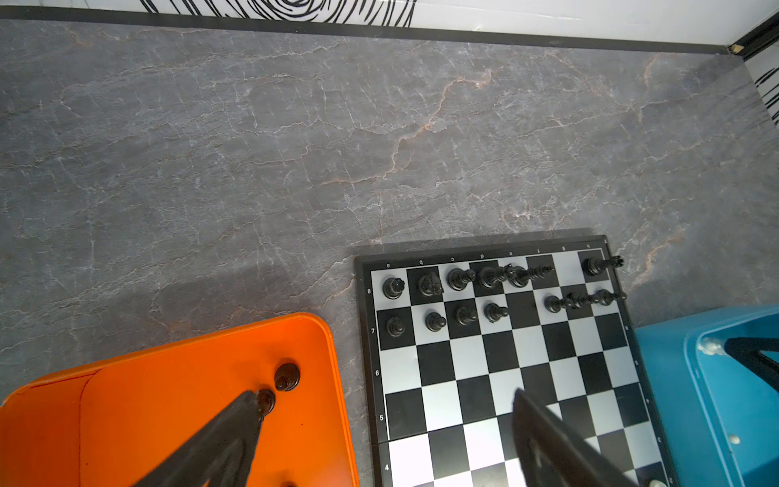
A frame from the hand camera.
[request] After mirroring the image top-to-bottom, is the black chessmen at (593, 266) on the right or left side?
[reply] right
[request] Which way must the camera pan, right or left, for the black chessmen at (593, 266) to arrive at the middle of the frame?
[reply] right
